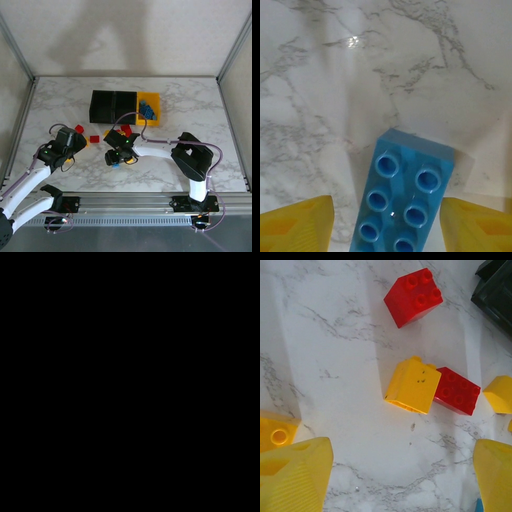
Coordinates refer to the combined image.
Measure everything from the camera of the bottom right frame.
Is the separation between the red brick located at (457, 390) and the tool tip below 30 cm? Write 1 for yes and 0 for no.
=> 1
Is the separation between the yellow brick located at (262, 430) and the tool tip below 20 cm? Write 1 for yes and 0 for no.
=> 1
